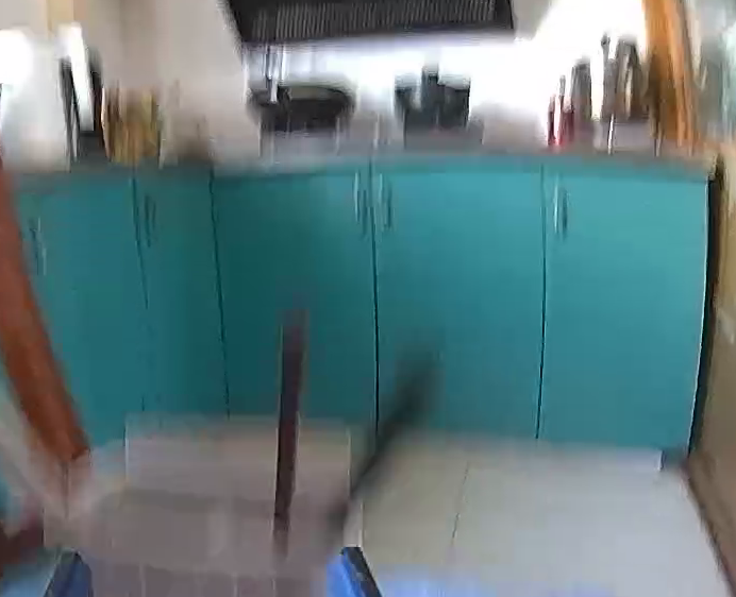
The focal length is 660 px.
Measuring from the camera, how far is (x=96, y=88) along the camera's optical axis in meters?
1.301

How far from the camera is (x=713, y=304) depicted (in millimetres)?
1486

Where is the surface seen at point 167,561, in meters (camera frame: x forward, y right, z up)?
(0.249, -0.082, -0.110)

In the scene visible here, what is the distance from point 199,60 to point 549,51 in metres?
1.158

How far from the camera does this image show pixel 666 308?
150.5cm

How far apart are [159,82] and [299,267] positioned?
3.283 ft

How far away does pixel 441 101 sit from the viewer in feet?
5.720

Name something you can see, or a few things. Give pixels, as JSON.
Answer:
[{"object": "dark reddish-brown chopstick", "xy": [289, 427]}]

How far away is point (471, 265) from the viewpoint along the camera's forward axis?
158.3cm

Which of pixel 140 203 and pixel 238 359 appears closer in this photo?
pixel 140 203

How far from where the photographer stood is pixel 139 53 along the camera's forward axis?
2.141 metres

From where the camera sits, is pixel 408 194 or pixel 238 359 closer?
pixel 408 194

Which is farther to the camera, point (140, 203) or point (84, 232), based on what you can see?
point (140, 203)

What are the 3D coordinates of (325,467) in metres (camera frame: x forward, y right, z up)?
(0.311, -0.019, -0.082)

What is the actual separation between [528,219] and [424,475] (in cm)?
66.7

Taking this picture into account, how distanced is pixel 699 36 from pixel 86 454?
1.745 meters

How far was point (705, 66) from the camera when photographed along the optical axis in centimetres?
148.9

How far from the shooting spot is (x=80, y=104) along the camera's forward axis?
46.83 inches
